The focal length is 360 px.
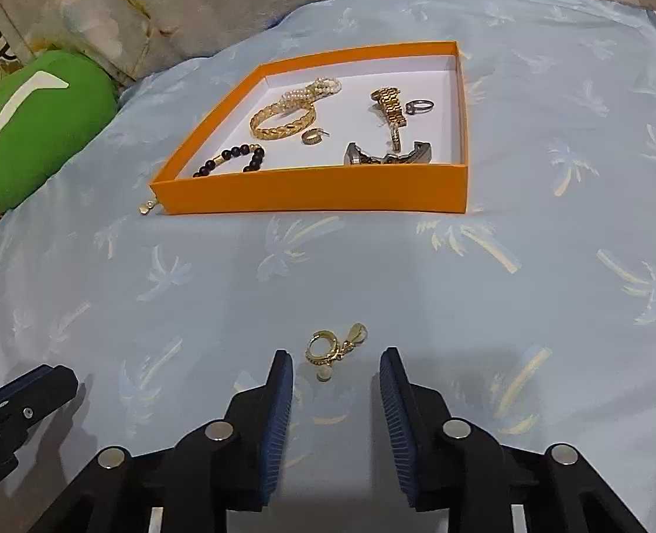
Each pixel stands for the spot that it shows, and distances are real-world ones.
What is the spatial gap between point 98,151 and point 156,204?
0.25 m

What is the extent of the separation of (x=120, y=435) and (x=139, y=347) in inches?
1.99

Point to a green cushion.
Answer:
[28,130]

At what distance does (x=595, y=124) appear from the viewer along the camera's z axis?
201 mm

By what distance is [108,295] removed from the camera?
0.21m

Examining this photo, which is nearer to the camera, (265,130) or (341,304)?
(341,304)

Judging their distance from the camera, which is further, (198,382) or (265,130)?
(265,130)

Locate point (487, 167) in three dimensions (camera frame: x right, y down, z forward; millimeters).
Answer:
(97, -60, 200)

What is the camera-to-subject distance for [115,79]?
52.5cm

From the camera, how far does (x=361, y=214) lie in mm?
197

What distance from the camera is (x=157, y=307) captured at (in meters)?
0.19

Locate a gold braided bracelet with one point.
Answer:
(282, 117)

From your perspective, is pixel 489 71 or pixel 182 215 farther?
pixel 489 71

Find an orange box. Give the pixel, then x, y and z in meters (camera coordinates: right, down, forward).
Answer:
(315, 195), at (-0.007, -0.040, 0.200)

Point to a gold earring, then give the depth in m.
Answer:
(333,347), 0.148 m

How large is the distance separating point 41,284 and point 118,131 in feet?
0.89

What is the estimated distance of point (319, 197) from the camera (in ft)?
0.66

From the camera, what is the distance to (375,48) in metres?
0.30

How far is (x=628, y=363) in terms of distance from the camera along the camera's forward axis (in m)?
0.11

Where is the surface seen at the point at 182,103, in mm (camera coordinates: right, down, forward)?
(-182, -203, 394)

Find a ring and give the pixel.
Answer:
(419, 106)

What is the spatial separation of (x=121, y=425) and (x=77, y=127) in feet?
1.75

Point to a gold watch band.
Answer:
[388,110]
